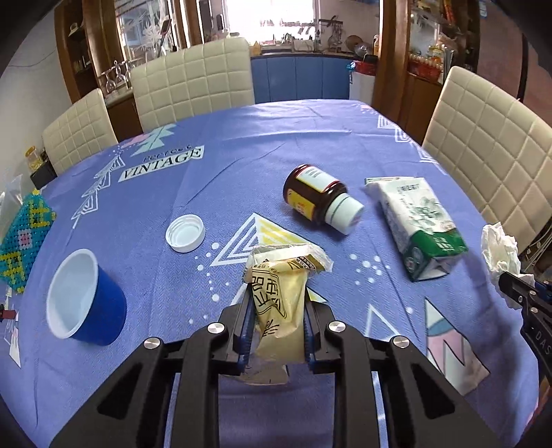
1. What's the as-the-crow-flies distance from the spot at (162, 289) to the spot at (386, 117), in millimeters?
Roughly 2042 mm.
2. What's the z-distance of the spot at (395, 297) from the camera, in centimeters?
15 cm from the camera.
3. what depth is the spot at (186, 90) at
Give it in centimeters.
It's about 50 cm away.
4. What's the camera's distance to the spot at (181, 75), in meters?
Somewhere near 0.46 m.
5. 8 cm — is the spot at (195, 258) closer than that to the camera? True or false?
false
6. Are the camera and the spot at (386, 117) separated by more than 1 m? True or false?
true
